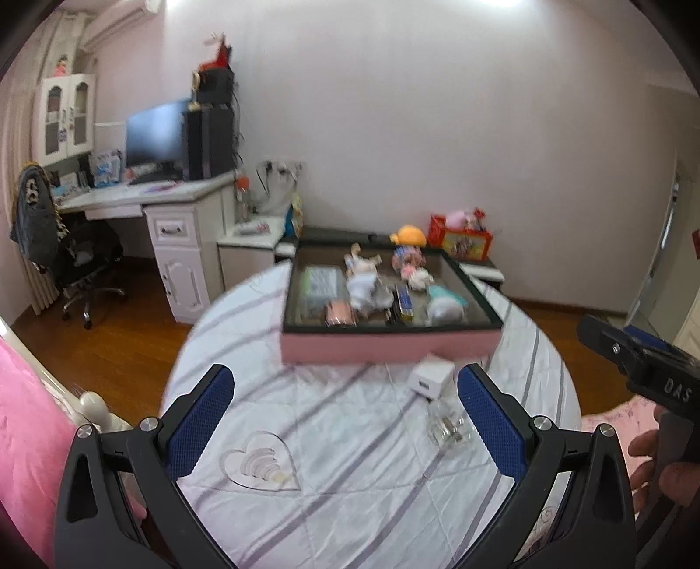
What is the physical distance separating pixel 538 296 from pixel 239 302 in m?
2.145

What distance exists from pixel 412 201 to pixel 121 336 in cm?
185.2

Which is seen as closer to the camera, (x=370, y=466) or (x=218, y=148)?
(x=370, y=466)

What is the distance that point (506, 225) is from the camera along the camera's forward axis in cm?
146.3

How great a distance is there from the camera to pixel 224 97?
1010mm

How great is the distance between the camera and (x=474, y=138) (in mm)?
1217

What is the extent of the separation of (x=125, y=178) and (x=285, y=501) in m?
2.133

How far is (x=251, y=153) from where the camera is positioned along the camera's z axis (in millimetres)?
1335

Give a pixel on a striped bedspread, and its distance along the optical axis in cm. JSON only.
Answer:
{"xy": [350, 438], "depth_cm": 22.7}

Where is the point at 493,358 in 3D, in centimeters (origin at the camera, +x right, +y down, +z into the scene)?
(21.1, 9.8, 32.8)

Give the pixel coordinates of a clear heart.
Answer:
(263,466)

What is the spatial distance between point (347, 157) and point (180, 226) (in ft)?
3.007

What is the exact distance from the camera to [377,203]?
1465 mm

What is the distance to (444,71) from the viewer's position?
102.4 centimetres

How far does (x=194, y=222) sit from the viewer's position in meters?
0.995

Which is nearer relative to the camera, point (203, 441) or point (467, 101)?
point (203, 441)

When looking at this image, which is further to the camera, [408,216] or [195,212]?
[408,216]

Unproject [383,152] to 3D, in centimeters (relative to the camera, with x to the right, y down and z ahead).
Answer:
(21.7, -73.1, 131.0)

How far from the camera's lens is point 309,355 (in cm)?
29.7
